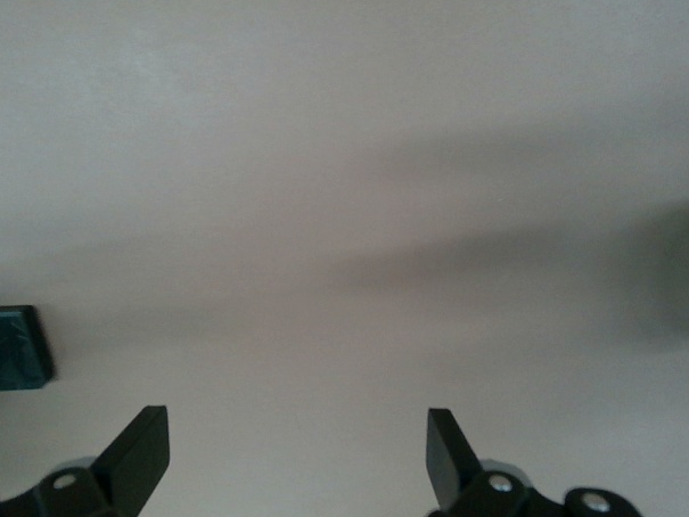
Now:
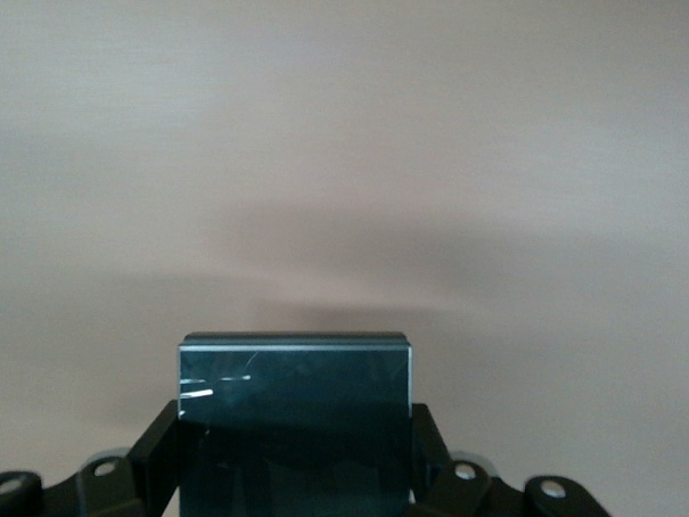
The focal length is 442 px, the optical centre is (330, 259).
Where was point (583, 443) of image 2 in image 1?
[416, 173]
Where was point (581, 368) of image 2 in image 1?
[390, 120]
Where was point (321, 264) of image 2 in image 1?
[195, 112]
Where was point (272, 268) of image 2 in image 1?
[169, 125]
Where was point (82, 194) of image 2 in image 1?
[49, 122]
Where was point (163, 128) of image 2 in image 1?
[72, 64]
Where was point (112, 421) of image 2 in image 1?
[124, 255]
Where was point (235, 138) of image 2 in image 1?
[113, 53]
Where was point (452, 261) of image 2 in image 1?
[272, 79]
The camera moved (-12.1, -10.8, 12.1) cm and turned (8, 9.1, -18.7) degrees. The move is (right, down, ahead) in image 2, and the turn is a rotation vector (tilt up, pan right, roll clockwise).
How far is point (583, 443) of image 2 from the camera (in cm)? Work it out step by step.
Match in image 1: (416, 173)
Lens distortion: small
With the camera's turn undone = (416, 173) rotated by (-8, -9.1, 18.7) degrees = (357, 256)
Parallax in x = 357 − 583 = -226 px
Pixels from centre = 357 − 330 = 27 px
Depth = (focal length × move right − pixels from centre × move ahead) ÷ parallax = (442 × (-12.1) − 27 × 12.1) ÷ (-226) = (-5348.2 − 326.7) ÷ (-226) = -5674.9 ÷ (-226) = 25.1 cm
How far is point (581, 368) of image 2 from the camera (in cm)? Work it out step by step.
Match in image 1: (390, 120)
Lens distortion: small
With the camera's turn undone = (390, 120) rotated by (-8, -9.1, 18.7) degrees = (350, 200)
Parallax in x = 350 − 581 = -231 px
Pixels from centre = 350 − 330 = 20 px
Depth = (focal length × move right − pixels from centre × move ahead) ÷ parallax = (442 × (-12.1) − 20 × 12.1) ÷ (-231) = (-5348.2 − 242) ÷ (-231) = -5590.2 ÷ (-231) = 24.2 cm
